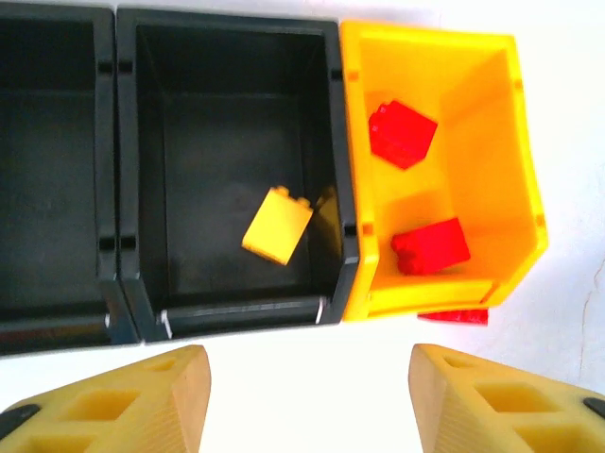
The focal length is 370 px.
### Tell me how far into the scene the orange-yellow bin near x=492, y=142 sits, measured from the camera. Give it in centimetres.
approximately 25cm

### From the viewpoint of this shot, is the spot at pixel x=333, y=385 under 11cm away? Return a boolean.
false

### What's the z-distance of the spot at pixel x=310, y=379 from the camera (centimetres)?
approximately 26cm

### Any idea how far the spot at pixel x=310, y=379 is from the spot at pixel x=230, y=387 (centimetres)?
approximately 6cm

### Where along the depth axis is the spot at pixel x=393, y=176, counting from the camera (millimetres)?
approximately 291mm

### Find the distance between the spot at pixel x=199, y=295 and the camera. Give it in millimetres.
approximately 246mm

